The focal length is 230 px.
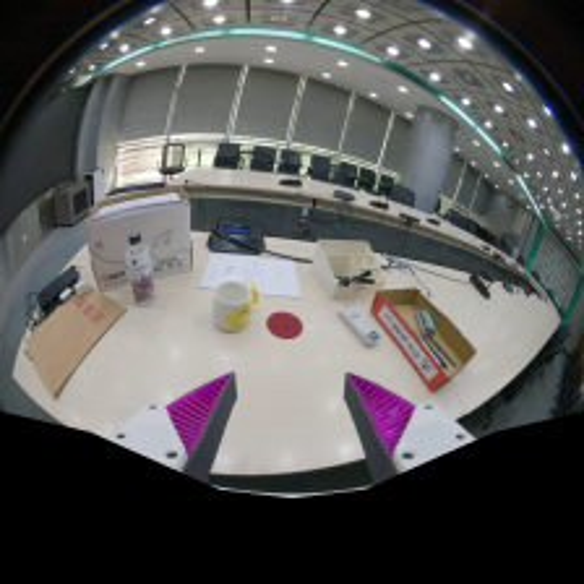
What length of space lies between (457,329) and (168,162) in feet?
17.044

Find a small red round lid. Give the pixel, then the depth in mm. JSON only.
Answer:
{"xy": [288, 327], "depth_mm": 567}

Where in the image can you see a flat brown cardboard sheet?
[74, 337]

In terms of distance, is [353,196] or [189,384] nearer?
[189,384]

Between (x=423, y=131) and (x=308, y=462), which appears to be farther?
(x=423, y=131)

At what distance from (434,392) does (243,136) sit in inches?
208.81

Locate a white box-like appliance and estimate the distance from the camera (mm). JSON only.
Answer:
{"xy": [168, 225], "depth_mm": 517}

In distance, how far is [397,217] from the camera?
2.006 meters

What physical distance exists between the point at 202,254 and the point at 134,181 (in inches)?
197.35

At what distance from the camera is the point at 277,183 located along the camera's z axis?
1975mm

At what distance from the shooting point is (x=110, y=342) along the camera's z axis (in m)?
0.388

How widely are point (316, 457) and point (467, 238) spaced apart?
3.642m

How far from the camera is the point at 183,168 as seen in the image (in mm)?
3504

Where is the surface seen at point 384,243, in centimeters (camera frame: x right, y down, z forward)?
(149.4, -77.1, 347.8)

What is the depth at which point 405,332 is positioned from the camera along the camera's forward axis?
0.563 metres

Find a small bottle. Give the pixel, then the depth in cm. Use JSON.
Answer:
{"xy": [142, 275], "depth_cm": 45.6}

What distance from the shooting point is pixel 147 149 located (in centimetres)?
339.6

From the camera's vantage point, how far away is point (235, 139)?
4040 millimetres

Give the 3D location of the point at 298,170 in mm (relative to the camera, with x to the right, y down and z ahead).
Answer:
(113, -2666, 4572)

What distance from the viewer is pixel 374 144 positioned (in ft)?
15.892

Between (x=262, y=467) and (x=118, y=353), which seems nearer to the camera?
(x=262, y=467)

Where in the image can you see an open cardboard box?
(418, 337)

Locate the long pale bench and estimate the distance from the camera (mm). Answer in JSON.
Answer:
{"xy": [288, 366], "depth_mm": 474}
